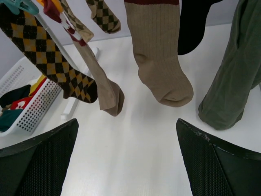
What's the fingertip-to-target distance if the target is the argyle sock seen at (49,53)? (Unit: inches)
10.6
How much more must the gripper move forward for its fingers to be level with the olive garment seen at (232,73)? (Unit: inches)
4.7
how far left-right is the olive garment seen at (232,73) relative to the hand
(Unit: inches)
6.8 to the right
